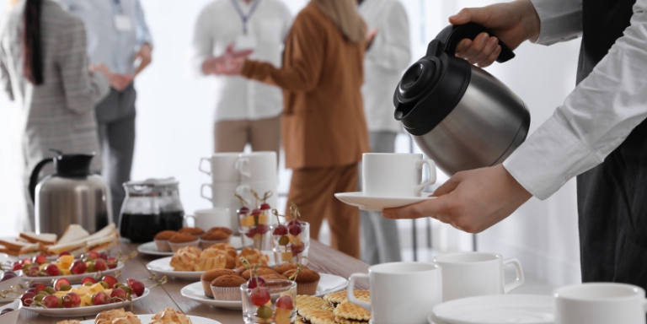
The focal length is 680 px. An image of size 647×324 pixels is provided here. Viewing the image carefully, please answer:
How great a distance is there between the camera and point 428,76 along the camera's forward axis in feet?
3.40

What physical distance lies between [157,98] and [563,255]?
8.85 feet

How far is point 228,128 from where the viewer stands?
3725mm

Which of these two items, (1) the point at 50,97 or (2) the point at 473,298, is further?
(1) the point at 50,97

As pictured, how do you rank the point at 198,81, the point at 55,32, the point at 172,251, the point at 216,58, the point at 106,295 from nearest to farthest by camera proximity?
the point at 106,295 < the point at 172,251 < the point at 55,32 < the point at 216,58 < the point at 198,81

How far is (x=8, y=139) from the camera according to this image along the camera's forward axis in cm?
426

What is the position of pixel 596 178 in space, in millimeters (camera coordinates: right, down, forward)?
(454, 27, 1132)

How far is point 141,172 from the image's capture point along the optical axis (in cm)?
451

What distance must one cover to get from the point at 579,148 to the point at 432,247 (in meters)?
4.35

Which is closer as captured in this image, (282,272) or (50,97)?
(282,272)

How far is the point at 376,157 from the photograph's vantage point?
952 mm

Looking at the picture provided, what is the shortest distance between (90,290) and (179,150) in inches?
141

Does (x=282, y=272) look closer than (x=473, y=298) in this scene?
No

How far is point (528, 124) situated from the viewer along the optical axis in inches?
46.1

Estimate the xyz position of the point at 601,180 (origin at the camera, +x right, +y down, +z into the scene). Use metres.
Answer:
(0.46, 0.03, 1.12)

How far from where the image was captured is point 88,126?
2830 millimetres

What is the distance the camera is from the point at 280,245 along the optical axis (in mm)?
1284

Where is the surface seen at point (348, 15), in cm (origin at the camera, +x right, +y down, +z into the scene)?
(11, -62, 290)

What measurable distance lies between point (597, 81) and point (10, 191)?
411 cm

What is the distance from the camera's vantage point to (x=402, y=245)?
514 cm

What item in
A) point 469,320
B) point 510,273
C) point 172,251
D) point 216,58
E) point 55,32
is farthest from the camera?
point 510,273

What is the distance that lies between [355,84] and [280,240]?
1.87 m

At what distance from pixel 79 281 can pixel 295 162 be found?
1.75 meters
